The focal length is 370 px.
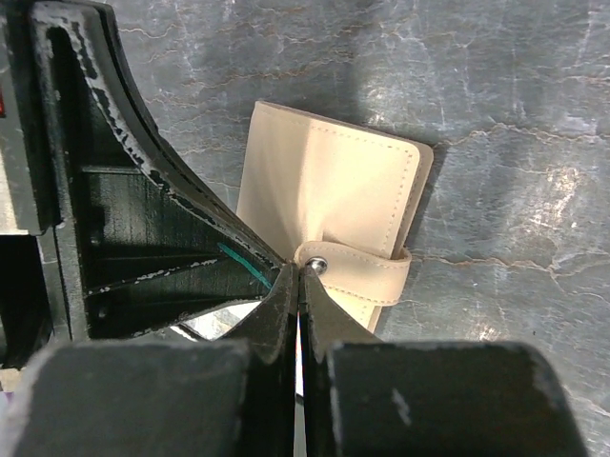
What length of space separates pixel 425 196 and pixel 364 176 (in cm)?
2.9

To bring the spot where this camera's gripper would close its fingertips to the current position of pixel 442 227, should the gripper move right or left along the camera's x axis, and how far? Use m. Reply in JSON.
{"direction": "right", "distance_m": 0.058}

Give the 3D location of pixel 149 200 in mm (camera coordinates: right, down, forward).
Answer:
(-48, -9, 115)

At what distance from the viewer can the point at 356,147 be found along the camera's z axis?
13.7 centimetres

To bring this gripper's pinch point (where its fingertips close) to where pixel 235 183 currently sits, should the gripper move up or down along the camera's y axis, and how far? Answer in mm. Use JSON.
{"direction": "up", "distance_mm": 41}

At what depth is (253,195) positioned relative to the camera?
0.169m

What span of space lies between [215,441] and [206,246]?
0.109 metres

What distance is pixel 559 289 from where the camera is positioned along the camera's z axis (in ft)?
0.448

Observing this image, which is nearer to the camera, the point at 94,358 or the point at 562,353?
the point at 94,358

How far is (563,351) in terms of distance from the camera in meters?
0.141

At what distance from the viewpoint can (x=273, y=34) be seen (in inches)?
6.37

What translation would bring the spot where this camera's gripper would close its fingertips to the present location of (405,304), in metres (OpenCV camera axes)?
(0.047, 0.015, 0.015)

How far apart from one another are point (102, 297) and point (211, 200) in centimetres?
4.8

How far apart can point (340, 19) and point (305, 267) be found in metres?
0.099

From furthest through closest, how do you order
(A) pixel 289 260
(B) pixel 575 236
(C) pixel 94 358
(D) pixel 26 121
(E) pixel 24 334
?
(A) pixel 289 260, (B) pixel 575 236, (E) pixel 24 334, (D) pixel 26 121, (C) pixel 94 358

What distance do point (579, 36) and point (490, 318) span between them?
103 mm

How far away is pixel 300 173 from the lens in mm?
151

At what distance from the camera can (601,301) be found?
0.132m

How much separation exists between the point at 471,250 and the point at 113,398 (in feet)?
0.467

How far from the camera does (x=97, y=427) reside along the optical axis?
30 millimetres

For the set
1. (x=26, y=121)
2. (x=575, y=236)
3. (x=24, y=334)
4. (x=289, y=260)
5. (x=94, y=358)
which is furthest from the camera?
(x=289, y=260)

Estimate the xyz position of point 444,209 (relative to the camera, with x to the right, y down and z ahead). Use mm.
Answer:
(56, -8, 148)

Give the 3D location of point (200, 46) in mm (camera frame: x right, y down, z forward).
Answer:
(-50, -89, 179)

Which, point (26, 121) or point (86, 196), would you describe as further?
point (86, 196)

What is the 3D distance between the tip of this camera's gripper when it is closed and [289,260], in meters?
0.017

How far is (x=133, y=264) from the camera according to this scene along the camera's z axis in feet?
0.407

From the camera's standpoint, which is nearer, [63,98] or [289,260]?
[63,98]
